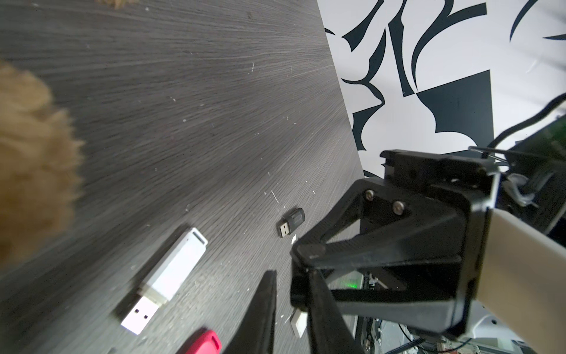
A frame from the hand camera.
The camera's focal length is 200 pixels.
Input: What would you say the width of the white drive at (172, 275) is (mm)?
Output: 19 mm.
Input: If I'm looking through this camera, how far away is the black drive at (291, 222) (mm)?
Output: 229 mm.
